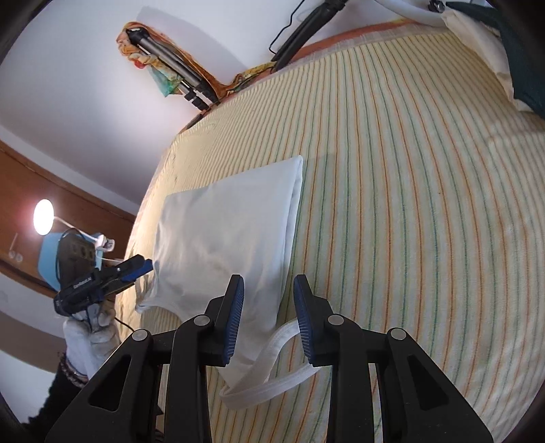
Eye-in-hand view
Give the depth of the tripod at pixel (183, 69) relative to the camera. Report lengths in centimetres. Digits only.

34

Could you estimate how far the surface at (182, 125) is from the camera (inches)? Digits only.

24

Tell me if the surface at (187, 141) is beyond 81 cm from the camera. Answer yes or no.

no

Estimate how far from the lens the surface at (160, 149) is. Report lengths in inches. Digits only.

30

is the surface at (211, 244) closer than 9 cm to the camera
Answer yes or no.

no

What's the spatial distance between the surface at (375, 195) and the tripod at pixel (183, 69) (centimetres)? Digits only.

48

